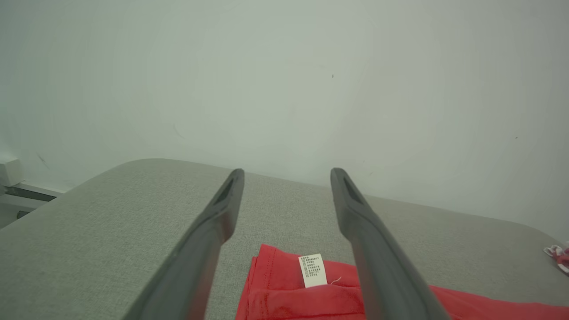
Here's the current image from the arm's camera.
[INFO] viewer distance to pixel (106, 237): 10 inches
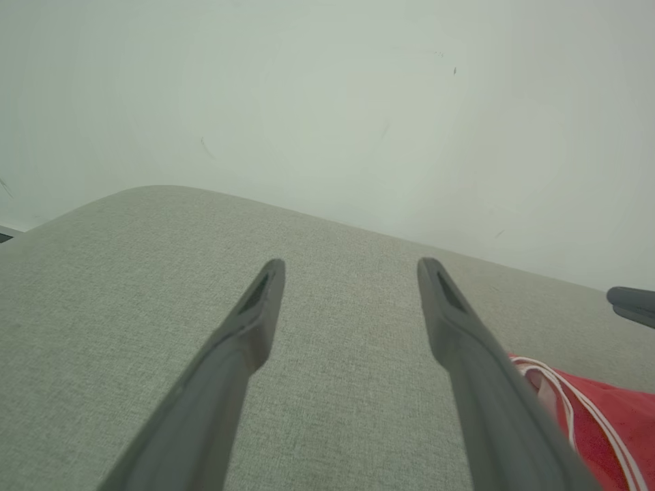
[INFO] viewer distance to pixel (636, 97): 19 inches
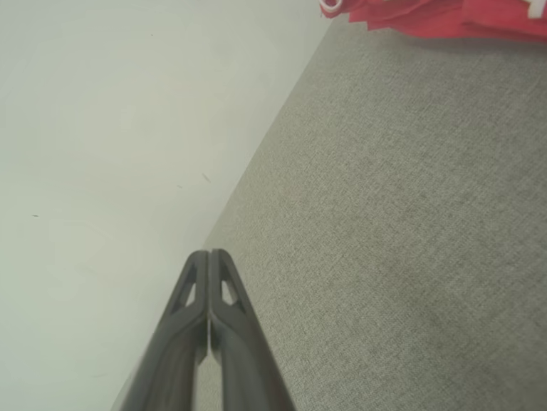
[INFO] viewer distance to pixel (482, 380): 6 inches
